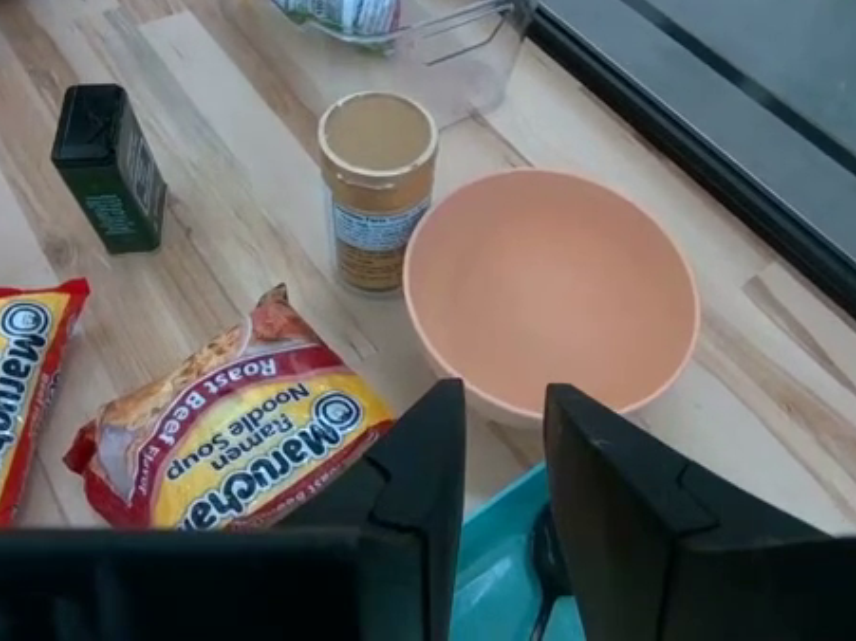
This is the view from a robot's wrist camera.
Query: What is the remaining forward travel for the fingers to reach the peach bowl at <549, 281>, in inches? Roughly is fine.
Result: 10 inches
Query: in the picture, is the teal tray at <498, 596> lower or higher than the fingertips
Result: lower
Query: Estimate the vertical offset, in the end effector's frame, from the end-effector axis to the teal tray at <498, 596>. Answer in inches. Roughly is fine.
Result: 7 inches down
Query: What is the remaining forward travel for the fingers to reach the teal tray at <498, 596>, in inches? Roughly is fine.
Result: 5 inches
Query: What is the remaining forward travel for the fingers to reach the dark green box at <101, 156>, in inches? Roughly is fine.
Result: 9 inches
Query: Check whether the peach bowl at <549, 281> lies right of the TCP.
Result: yes
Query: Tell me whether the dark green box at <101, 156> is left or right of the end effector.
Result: left
